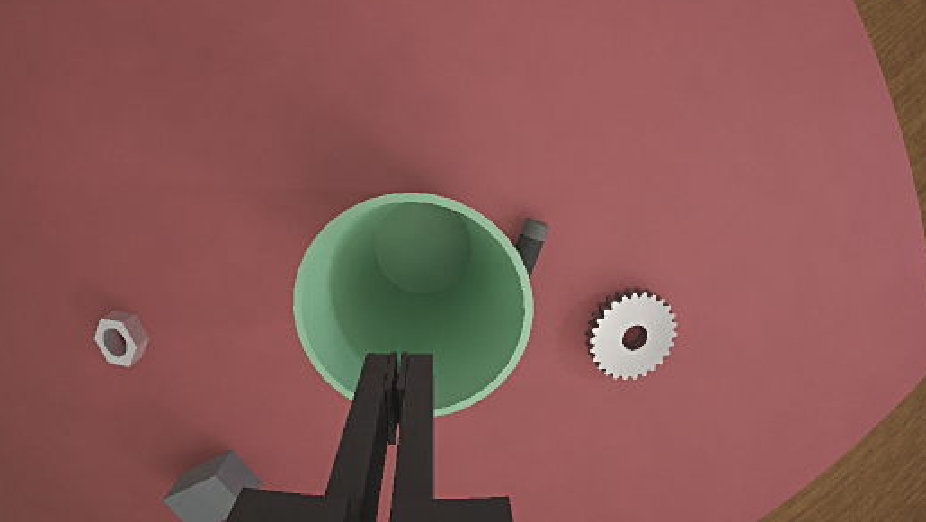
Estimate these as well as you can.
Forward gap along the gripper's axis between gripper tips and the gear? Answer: To be level with the gear, the gripper must still advance 142 mm.
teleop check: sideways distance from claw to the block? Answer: The off-center distance of the block from the gripper centerline is 140 mm left.
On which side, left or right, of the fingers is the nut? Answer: Aligning the TCP with the nut requires a shift to the left.
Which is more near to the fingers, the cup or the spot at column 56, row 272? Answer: Comparing the cup with the spot at column 56, row 272, the fingertips are nearer to the cup.
